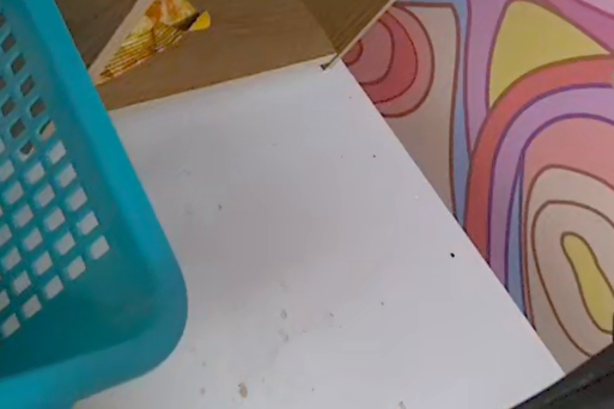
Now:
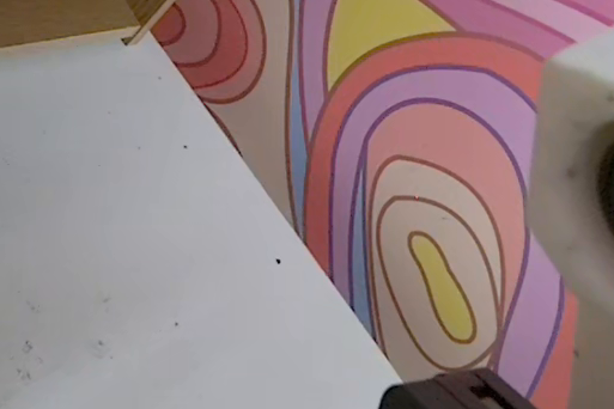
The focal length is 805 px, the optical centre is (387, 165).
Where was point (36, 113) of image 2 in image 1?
[267, 128]
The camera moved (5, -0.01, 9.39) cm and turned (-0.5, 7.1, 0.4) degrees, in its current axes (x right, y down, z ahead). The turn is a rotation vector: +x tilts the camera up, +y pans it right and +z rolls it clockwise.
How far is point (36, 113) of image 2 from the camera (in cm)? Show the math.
Match in image 1: (267, 128)
Lens distortion: small
With the camera's turn undone = (267, 128) rotated by (0.5, -7.1, -0.4) degrees = (162, 121)
Disparity in x = 162 - 36 = 126 px
Pixels from centre = 162 - 387 = -225 px
Depth = (focal length * move right - pixels from centre * move ahead) / disparity = (805 * 5 - (-225) * 9.39) / 126 = (4025 - (-2112.75)) / 126 = 6137.75 / 126 = 48.7 cm
